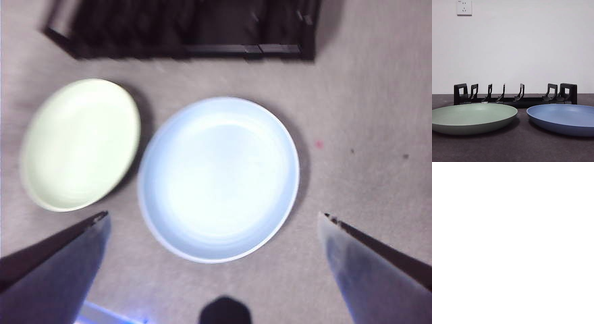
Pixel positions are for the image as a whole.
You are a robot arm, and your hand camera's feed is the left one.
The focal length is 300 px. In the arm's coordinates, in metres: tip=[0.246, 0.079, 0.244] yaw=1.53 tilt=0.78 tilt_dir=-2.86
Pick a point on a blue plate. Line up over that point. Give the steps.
Blue plate: at (217, 177)
Going straight down, the gripper lands at: (279, 254)
Error right in the image ≈ -0.072 m
Error up in the image ≈ 0.093 m
Image right, in the arm's axes = (cos(yaw), sin(yaw)) = (cos(1.53), sin(1.53)) = (0.041, 0.999)
Image up, in the arm's axes = (-sin(yaw), cos(yaw)) = (-0.999, 0.041)
Move = error right × image right + error up × image up = -0.072 × (0.041, 0.999) + 0.093 × (-0.999, 0.041) = (-0.096, -0.068) m
Target = tip + move = (0.246, 0.079) + (-0.096, -0.068) = (0.150, 0.011) m
Distance to move = √((-0.096)² + (-0.068)²) = 0.118 m
Lined up before moving (within 0.02 m)? 0.118 ≥ 0.02, so no
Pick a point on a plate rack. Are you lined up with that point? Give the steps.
Plate rack: at (186, 27)
Going straight down, the gripper lands at: (279, 254)
Error right in the image ≈ -0.115 m
Error up in the image ≈ 0.318 m
Image right, in the arm's axes = (cos(yaw), sin(yaw)) = (cos(1.53), sin(1.53)) = (0.041, 0.999)
Image up, in the arm's axes = (-sin(yaw), cos(yaw)) = (-0.999, 0.041)
Move = error right × image right + error up × image up = -0.115 × (0.041, 0.999) + 0.318 × (-0.999, 0.041) = (-0.322, -0.102) m
Target = tip + move = (0.246, 0.079) + (-0.322, -0.102) = (-0.076, -0.023) m
Distance to move = √((-0.322)² + (-0.102)²) = 0.338 m
Lined up (within 0.02 m)? 0.338 ≥ 0.02, so no
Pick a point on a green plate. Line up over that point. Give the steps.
Green plate: at (80, 143)
Going straight down, the gripper lands at: (279, 254)
Error right in the image ≈ -0.292 m
Error up in the image ≈ 0.164 m
Image right, in the arm's axes = (cos(yaw), sin(yaw)) = (cos(1.53), sin(1.53)) = (0.041, 0.999)
Image up, in the arm's axes = (-sin(yaw), cos(yaw)) = (-0.999, 0.041)
Move = error right × image right + error up × image up = -0.292 × (0.041, 0.999) + 0.164 × (-0.999, 0.041) = (-0.176, -0.285) m
Target = tip + move = (0.246, 0.079) + (-0.176, -0.285) = (0.070, -0.206) m
Distance to move = √((-0.176)² + (-0.285)²) = 0.335 m
Lined up before moving (within 0.02 m)? 0.335 ≥ 0.02, so no
